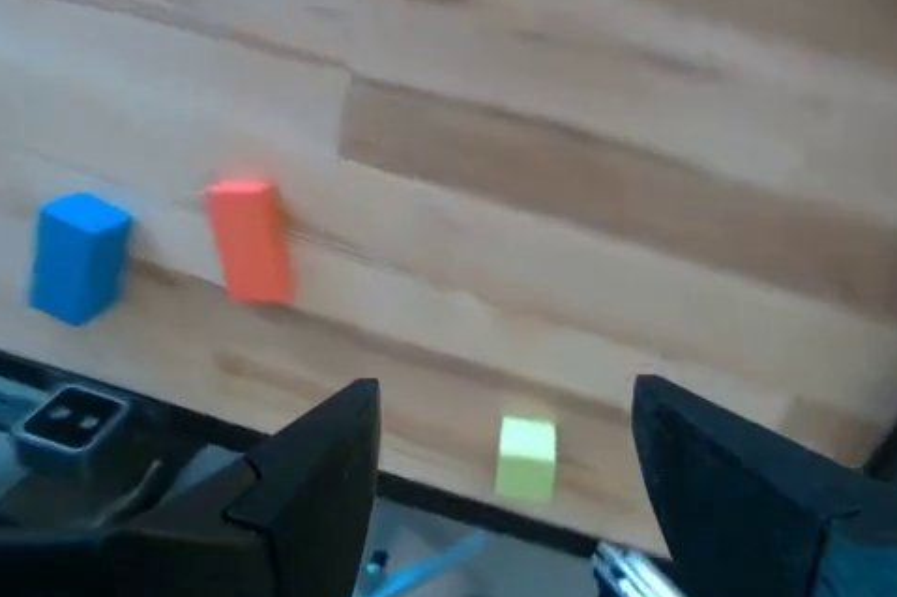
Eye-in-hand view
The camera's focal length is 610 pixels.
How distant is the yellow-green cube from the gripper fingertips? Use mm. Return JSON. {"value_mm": 228}
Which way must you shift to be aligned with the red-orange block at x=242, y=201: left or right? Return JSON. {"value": "left"}
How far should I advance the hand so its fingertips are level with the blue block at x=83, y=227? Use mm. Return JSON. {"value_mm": 194}
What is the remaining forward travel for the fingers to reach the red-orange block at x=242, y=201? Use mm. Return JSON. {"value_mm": 194}
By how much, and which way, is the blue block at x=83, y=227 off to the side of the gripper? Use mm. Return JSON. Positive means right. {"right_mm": -193}
